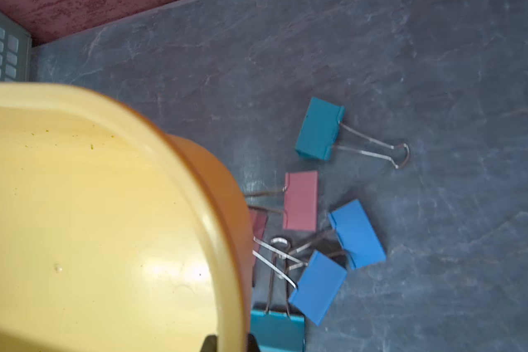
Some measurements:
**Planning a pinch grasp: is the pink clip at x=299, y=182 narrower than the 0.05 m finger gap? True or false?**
True

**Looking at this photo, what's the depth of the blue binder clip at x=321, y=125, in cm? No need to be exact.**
27 cm or so.

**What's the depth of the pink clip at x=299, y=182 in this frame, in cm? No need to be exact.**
27 cm.

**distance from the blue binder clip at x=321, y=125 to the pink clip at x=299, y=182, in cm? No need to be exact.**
I get 6 cm.

